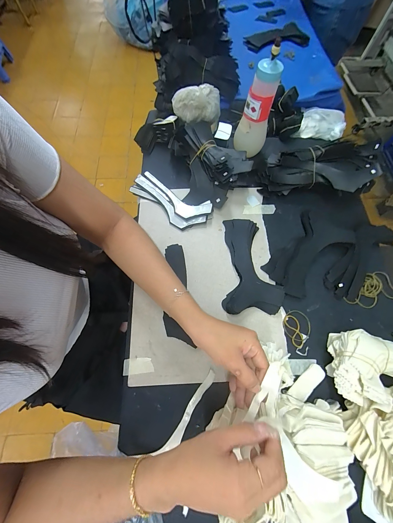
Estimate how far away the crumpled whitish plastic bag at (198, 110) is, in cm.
52.5
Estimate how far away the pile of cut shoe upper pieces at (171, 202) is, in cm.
46.5
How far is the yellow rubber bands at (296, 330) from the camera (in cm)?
38.3
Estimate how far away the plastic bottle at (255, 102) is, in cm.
43.9
